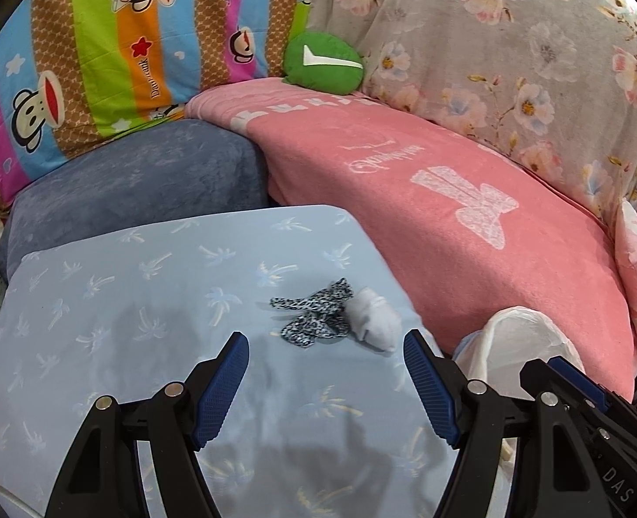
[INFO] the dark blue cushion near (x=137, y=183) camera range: 47.5 cm
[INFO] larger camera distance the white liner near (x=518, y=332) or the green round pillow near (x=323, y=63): the green round pillow
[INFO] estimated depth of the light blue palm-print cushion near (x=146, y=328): 25.0 cm
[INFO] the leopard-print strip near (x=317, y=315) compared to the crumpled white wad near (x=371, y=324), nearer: the crumpled white wad
